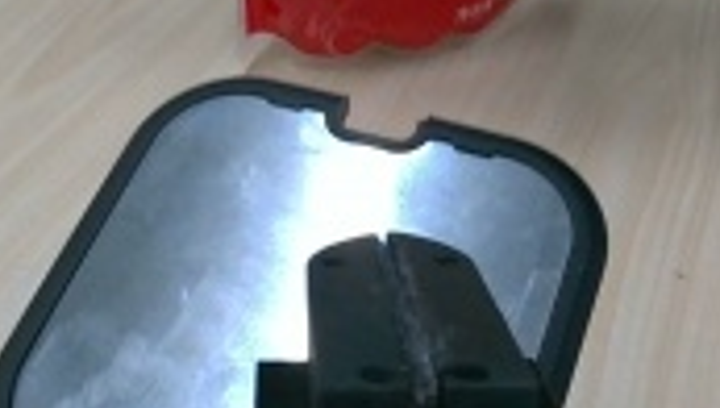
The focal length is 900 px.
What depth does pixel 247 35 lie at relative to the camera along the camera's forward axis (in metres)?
0.300

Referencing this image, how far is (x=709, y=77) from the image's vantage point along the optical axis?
1.007ft

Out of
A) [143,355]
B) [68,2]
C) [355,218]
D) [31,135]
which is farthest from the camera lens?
[68,2]

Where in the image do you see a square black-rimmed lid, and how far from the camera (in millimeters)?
[264, 264], 121 millimeters

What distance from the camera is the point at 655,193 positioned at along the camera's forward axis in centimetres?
27.0

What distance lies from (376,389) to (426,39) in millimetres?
230

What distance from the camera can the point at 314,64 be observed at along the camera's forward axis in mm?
308

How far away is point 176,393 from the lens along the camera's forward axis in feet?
0.333

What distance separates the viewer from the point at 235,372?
0.104 meters

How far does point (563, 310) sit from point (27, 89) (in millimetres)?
237

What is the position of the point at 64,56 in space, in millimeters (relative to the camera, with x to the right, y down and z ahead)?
(-104, -52, 311)

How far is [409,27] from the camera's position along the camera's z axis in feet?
0.951

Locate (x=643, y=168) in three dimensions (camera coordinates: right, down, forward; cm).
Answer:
(8.4, -1.0, 27.7)

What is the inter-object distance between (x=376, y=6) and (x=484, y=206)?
16.3cm

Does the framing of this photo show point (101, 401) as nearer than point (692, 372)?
Yes

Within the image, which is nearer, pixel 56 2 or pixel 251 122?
pixel 251 122

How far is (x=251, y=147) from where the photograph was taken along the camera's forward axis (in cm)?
14.0

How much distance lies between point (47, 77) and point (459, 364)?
0.256 m
